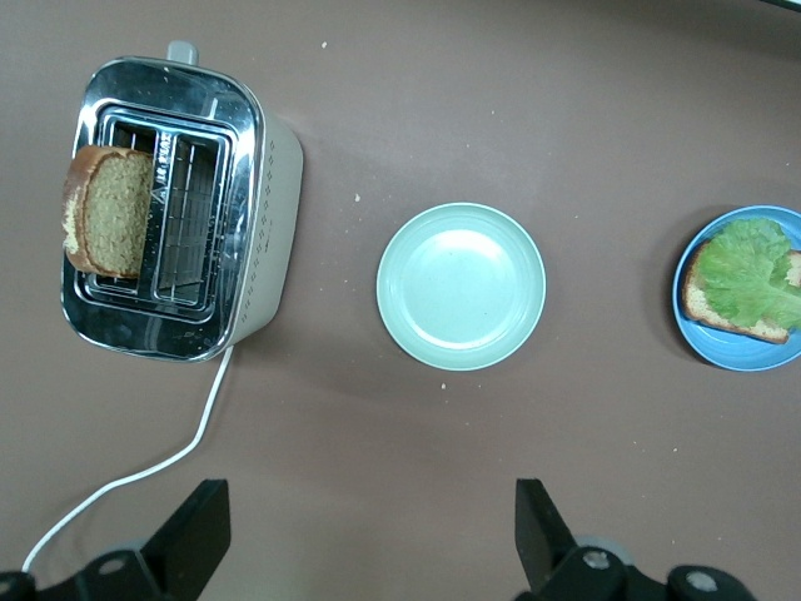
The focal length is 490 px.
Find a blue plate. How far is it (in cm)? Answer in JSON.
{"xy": [459, 287], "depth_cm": 58.6}
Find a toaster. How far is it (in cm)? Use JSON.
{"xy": [207, 288], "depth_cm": 41.1}
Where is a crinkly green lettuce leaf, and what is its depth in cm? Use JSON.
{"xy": [744, 263], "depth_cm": 55.5}
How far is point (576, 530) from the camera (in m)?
0.63
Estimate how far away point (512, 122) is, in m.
0.57
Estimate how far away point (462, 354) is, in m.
0.59
